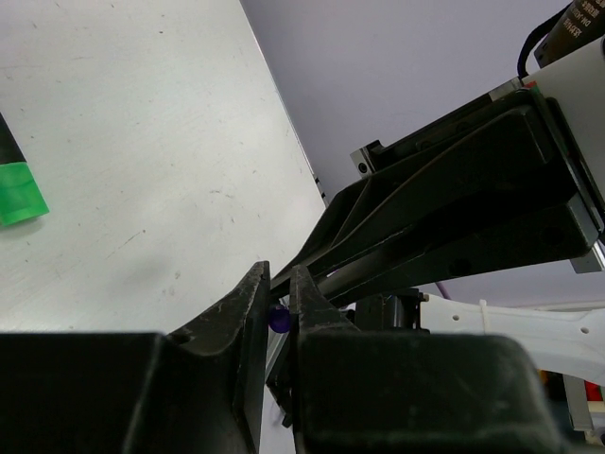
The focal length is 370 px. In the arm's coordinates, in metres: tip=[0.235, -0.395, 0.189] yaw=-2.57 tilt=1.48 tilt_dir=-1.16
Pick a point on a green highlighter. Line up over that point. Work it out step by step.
Green highlighter: at (22, 200)
Where the gripper would land: (47, 323)
Offset right in the picture ~ -0.044 m
Offset up in the picture ~ 0.058 m
Picture right, in the arm's axes = (cos(yaw), sin(yaw)) = (cos(-2.57), sin(-2.57)) = (-0.841, -0.541)
Picture up, in the arm's axes = (-sin(yaw), cos(yaw)) = (0.541, -0.841)
Move = offset right * picture right + offset up * picture up = -0.044 * (-0.841, -0.541) + 0.058 * (0.541, -0.841) = (0.068, -0.025) m
Goal = tip + move = (0.235, -0.395) + (0.068, -0.025) = (0.303, -0.420) m
Distance to move = sqrt(0.068**2 + (-0.025)**2) = 0.072 m
Already lined up (within 0.02 m)? 0.072 >= 0.02, so no
